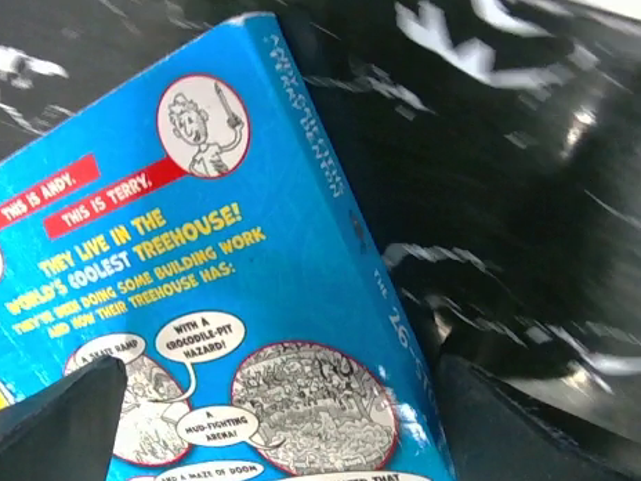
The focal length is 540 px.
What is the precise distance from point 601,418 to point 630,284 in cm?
3.9

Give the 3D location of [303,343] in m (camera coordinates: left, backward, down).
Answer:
(0.004, -0.129, 0.025)

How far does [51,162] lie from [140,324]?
45 millimetres

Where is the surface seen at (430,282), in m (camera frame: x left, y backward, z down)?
(-0.028, -0.140, 0.011)

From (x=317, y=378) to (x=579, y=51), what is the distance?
9.1cm

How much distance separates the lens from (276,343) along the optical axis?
0.131m

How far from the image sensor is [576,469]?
0.074 metres

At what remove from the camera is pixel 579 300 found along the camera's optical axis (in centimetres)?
13.1

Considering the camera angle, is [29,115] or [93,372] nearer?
[93,372]

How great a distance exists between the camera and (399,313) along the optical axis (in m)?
0.132

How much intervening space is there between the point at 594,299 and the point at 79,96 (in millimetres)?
146

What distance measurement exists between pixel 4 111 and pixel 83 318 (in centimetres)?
7.3

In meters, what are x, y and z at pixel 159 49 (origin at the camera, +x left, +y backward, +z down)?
(0.042, -0.141, -0.050)

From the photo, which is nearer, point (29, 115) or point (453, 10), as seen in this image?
point (453, 10)

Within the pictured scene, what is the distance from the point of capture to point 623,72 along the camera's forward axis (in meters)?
0.113

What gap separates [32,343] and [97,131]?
71 mm

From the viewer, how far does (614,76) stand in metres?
0.113

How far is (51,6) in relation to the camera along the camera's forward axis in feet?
0.479

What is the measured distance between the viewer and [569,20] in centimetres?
11.2

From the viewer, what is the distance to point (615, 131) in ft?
0.384
